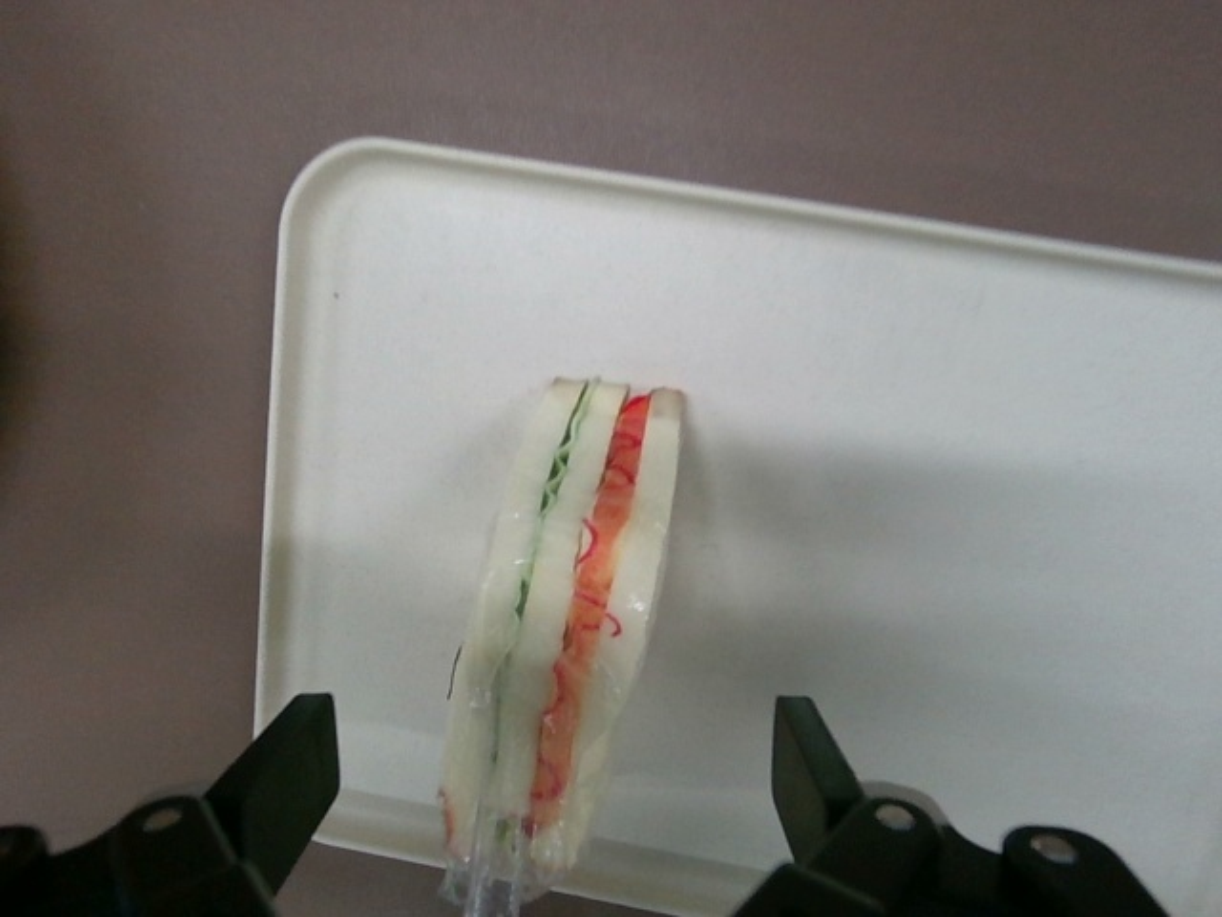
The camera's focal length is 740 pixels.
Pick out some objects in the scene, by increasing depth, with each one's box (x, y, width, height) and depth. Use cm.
- wrapped sandwich: [439, 380, 245, 535]; 19.1 cm
- white tray: [256, 139, 966, 776]; 25.2 cm

